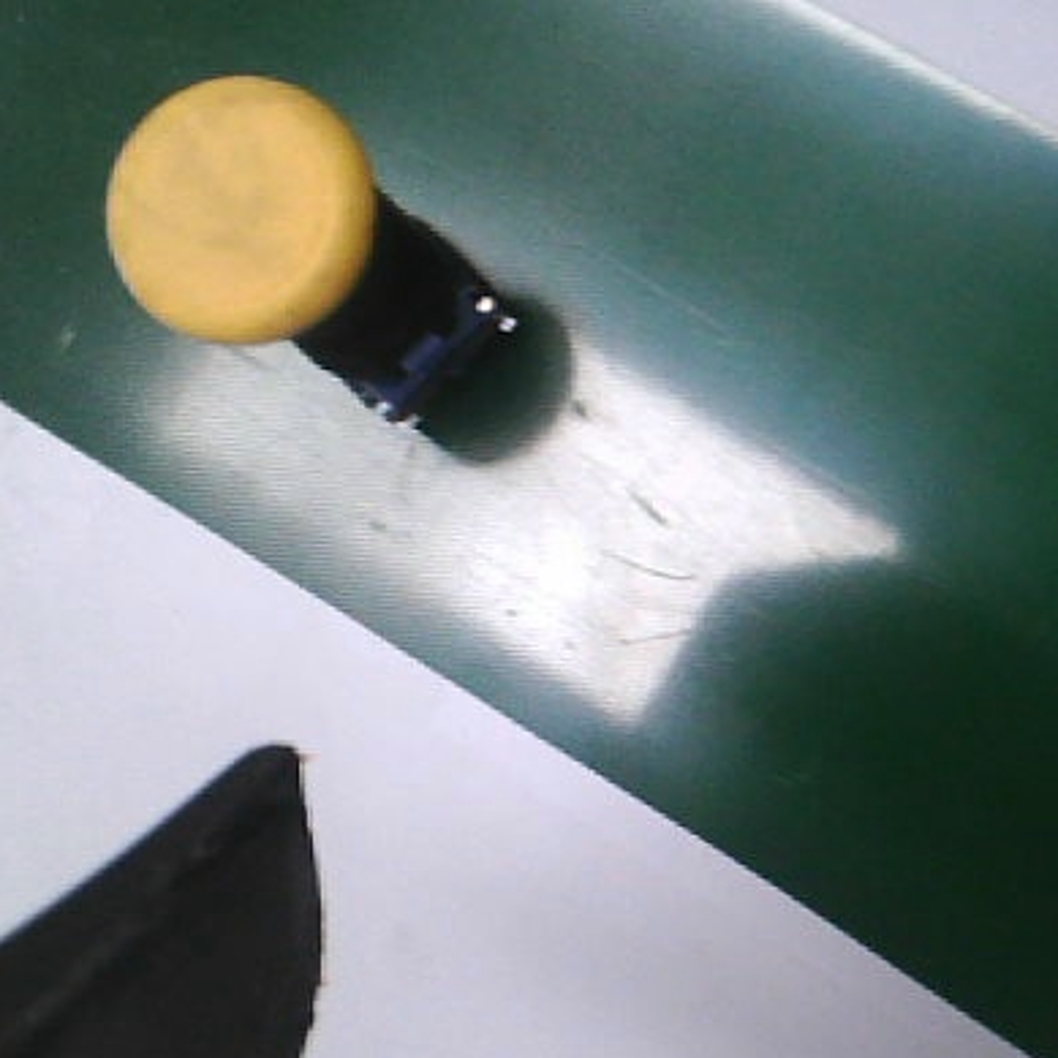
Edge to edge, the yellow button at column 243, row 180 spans 1.4 inches.
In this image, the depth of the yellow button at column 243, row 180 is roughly 6.8 inches.
